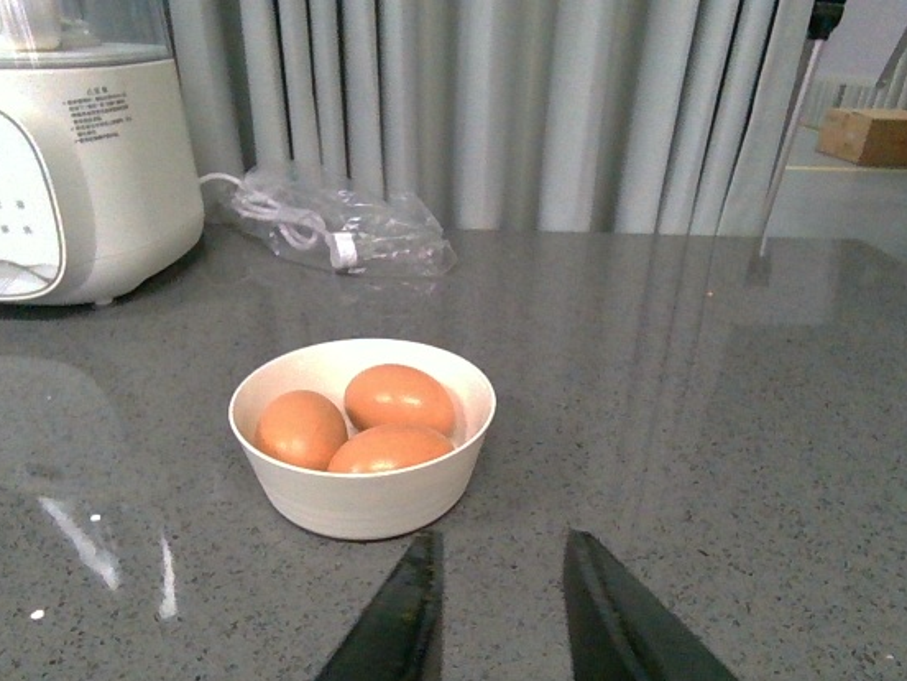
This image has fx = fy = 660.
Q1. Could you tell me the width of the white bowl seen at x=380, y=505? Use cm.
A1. 10.6 centimeters

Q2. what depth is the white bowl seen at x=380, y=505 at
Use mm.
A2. 263 millimeters

